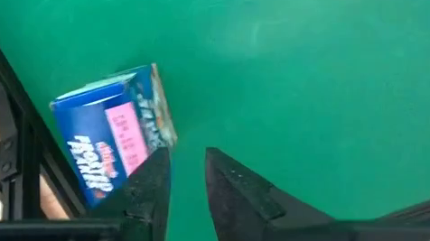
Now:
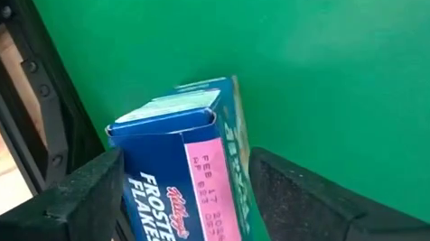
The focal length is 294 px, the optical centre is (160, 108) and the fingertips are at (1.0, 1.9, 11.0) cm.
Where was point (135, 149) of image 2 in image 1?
[71, 118]
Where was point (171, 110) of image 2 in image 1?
[96, 86]
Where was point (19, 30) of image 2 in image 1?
out of view
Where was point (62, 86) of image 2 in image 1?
[9, 81]
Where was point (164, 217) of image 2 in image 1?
[97, 165]
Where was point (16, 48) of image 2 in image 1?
out of view
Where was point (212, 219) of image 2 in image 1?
[132, 159]
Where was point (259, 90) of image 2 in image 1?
[179, 78]
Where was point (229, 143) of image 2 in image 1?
[143, 109]
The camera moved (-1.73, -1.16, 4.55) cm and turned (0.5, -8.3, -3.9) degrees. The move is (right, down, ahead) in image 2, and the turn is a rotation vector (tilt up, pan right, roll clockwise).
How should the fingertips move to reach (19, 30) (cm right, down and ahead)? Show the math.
Match in image 1: out of view, so can't triangulate
Estimated depth ~ 21.6 cm
Right of the camera ~ -10.5 cm
Down from the camera ~ -5.8 cm
Offset = (right, down, depth) - fingertips = (-10.5, -5.8, 21.6) - (1.0, 1.9, 11.0) = (-11.5, -7.7, 10.6) cm
Between the fingers? no
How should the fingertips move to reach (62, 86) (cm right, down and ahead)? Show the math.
Match in image 1: (9, 81)
Lens distortion: small
Without the rotation = (9, 81) rotated by (-0.5, 8.3, 3.9) degrees = (61, 77)
Disparity in y = 77 - 86 = -9 px, too small to triangulate
Estimated depth ~ 21.9 cm
Right of the camera = (x - centre x) * depth / focal length = (62 - 160) * 21.9 / 294 = -7.3 cm
Down from the camera = (y - centre y) * depth / focal length = (86 - 108) * 21.9 / 294 = -1.6 cm
Offset = (right, down, depth) - fingertips = (-7.3, -1.6, 21.9) - (1.0, 1.9, 11.0) = (-8.3, -3.5, 10.9) cm
Between the fingers? no
